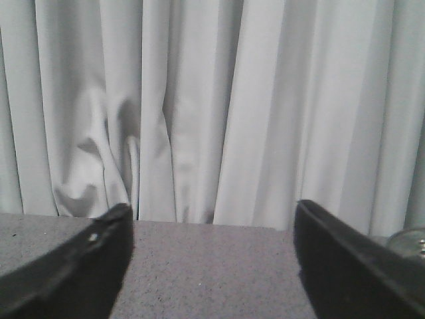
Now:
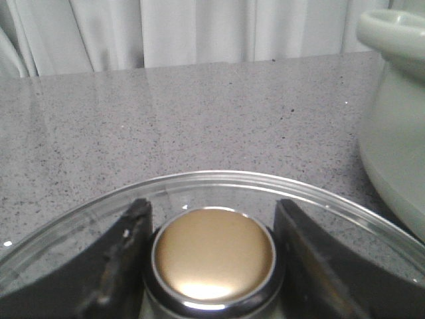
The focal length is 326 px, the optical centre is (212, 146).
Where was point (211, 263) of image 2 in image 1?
out of view
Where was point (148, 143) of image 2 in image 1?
[218, 303]
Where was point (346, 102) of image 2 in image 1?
hidden
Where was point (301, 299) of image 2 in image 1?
on the gripper
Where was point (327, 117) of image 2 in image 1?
hidden
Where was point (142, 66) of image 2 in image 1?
[211, 223]
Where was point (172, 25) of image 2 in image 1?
[238, 198]
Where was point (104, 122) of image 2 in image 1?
[187, 276]
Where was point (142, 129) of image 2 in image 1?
[213, 288]
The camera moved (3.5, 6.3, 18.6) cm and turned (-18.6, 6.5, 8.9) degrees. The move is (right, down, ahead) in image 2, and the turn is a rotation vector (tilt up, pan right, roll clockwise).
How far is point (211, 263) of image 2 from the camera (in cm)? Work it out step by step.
Match in image 1: out of view, so can't triangulate
Depth ≈ 9.6 cm
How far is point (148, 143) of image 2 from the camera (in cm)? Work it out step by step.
Match in image 1: (218, 303)
Lens distortion: small
Without the rotation = (218, 303) rotated by (18.6, -6.5, -8.9) degrees = (196, 187)
Shift in x = 196 − 148 = 48 px
Pixels from centre = 196 − 212 = -16 px
Depth = (focal length × move right − pixels from centre × move ahead) ÷ shift = (326 × 3.5 − (-16) × 18.6) ÷ 48 = (1141 − (-297.6)) ÷ 48 = 1438.6 ÷ 48 = 30.0 cm
